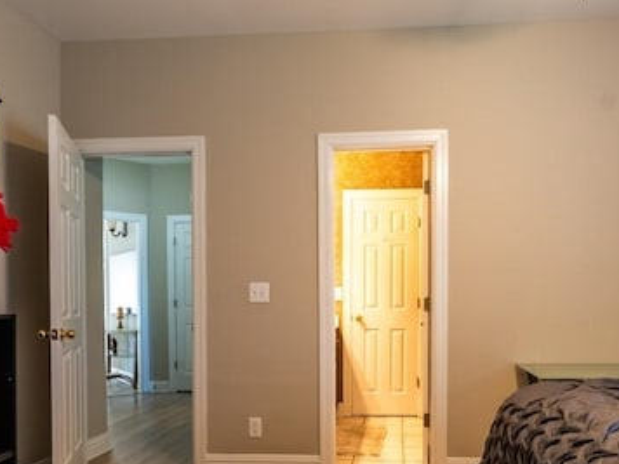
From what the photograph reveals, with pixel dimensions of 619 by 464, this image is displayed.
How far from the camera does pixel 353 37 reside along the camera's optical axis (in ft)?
10.9

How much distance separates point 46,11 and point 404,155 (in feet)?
9.89

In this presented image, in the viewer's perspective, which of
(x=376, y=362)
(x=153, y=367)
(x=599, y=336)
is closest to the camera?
(x=599, y=336)

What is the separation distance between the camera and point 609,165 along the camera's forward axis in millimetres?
3172

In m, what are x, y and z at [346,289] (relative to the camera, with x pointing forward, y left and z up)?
(4.83, -0.33, -0.51)

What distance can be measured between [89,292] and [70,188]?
85cm

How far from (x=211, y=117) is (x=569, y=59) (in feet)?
7.00

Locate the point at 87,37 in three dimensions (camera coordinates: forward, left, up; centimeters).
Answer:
(345, 137, 120)

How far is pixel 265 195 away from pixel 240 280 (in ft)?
1.78

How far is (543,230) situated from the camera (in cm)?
319

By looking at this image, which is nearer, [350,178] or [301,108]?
[301,108]

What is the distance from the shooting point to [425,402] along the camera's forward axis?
346cm

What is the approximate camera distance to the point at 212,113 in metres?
3.41

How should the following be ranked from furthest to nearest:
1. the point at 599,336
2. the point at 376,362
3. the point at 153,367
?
the point at 153,367 → the point at 376,362 → the point at 599,336

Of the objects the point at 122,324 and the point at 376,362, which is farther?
the point at 122,324

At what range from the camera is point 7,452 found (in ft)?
8.23

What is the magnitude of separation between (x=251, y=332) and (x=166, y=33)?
1891 mm

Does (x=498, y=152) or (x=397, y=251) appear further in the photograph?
(x=397, y=251)

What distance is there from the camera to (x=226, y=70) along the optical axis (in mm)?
3411

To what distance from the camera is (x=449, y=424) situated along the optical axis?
3197 mm

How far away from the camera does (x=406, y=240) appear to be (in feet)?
15.8

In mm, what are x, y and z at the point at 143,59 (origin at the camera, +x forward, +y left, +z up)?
(3461, 1032, 1063)

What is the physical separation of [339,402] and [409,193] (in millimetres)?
1943
